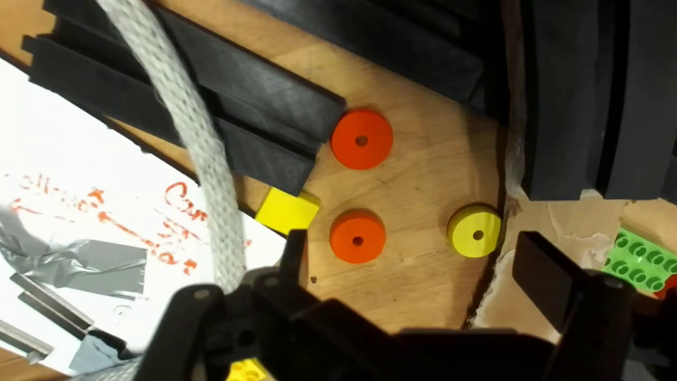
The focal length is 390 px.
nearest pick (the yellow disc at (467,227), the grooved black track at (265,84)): The grooved black track
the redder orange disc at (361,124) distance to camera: 22.0 cm
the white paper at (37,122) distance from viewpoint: 21.6 cm
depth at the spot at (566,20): 17.0 cm
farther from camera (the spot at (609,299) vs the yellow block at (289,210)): The yellow block at (289,210)
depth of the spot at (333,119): 21.4 cm
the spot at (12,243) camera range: 24.6 cm
